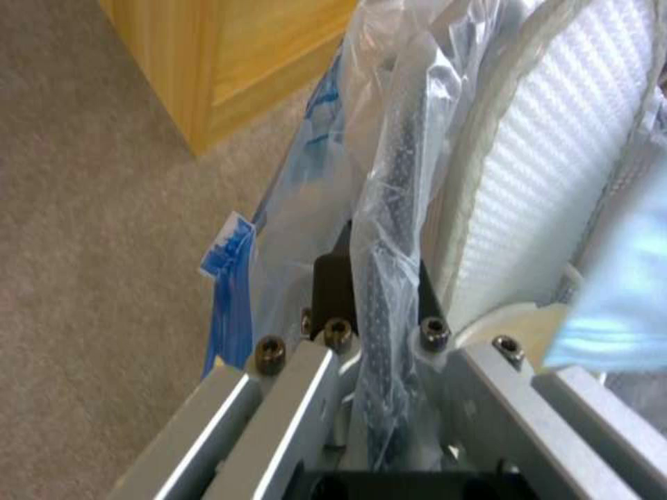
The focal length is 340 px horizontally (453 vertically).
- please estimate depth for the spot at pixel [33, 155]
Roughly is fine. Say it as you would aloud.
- Fifty centimetres
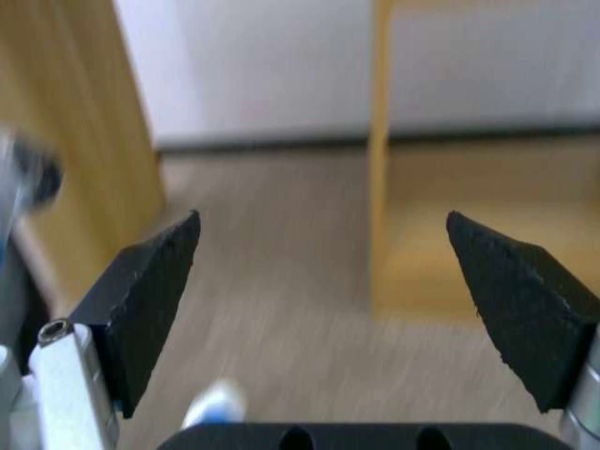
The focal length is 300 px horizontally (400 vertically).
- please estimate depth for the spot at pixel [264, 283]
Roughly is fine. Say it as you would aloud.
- Seventy-seven centimetres
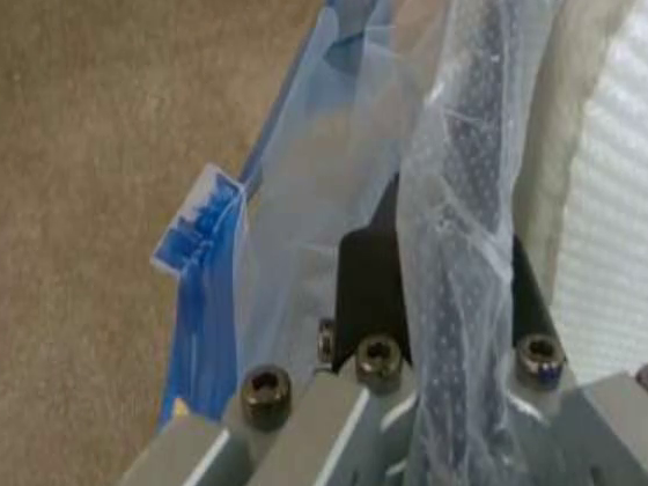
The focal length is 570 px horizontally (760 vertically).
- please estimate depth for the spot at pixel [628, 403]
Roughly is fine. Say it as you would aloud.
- Eight centimetres
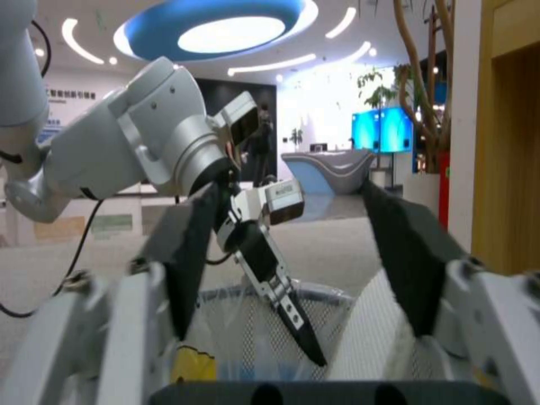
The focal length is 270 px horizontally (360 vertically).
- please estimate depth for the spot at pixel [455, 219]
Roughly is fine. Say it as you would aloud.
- One hundred thirty-seven centimetres
